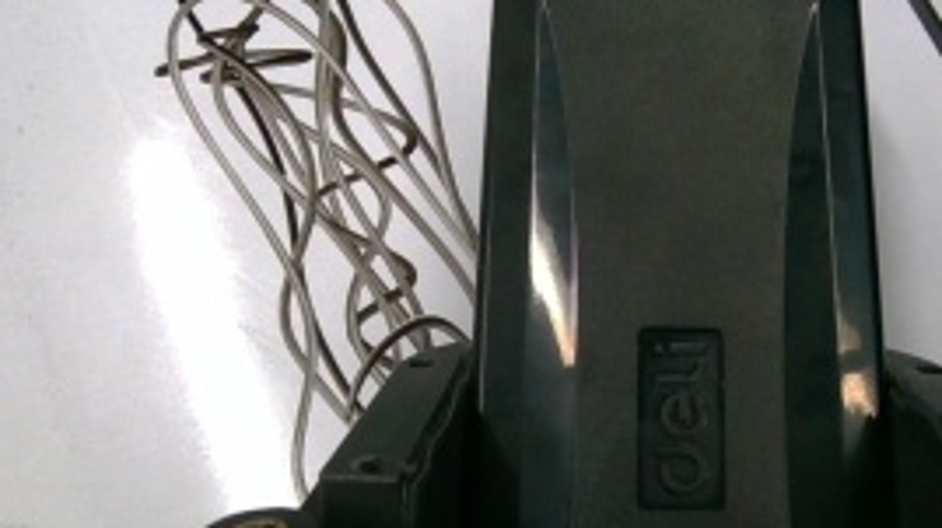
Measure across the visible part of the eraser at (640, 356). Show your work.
Physical size ≈ 4.2 cm
Edges: (481, 356), (880, 356)
Size in pixels = 880 − 481 = 399 px
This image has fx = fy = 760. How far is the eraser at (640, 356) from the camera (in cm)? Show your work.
Distance = focal length × physical size ÷ size in pixels = 760 × 4.2 ÷ 399 = 8.0 cm
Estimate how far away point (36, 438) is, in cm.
11.5
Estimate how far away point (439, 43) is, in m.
0.132
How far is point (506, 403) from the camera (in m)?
0.080
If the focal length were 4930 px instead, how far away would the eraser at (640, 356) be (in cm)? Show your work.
Distance = focal length × physical size ÷ size in pixels = 4930 × 4.2 ÷ 399 = 51.9 cm
